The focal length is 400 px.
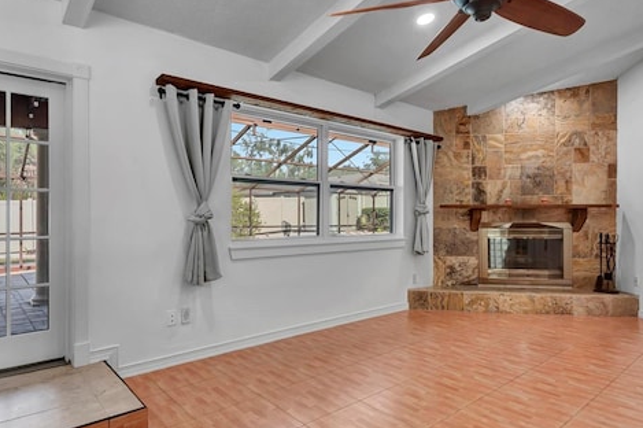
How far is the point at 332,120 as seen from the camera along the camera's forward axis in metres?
4.29

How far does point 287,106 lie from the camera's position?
149 inches

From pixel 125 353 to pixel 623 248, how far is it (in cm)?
573

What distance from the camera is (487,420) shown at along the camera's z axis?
7.75ft

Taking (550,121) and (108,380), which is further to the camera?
(550,121)

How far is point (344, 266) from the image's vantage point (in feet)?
14.5

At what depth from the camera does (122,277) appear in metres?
2.85

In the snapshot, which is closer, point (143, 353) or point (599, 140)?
point (143, 353)

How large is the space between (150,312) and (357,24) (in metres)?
2.90

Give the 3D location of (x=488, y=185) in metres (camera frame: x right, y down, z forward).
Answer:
(2.26, -0.38, 5.54)

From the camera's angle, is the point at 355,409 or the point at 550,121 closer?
the point at 355,409

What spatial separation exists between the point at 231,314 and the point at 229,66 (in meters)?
2.17

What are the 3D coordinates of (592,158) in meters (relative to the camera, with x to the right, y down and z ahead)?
(3.50, -0.71, 5.34)

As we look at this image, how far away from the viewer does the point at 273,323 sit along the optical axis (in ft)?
12.3

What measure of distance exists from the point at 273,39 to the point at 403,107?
2.29 meters

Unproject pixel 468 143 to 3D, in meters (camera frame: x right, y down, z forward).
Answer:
(1.99, -0.96, 5.56)

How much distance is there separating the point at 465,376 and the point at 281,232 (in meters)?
2.06

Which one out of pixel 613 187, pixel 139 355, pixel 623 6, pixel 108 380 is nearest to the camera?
pixel 108 380

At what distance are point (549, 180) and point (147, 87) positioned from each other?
4.99 metres

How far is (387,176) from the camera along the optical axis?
5118 millimetres

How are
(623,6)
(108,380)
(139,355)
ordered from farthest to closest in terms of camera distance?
1. (623,6)
2. (139,355)
3. (108,380)

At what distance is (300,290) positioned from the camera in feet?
13.1

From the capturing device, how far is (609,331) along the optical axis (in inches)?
167
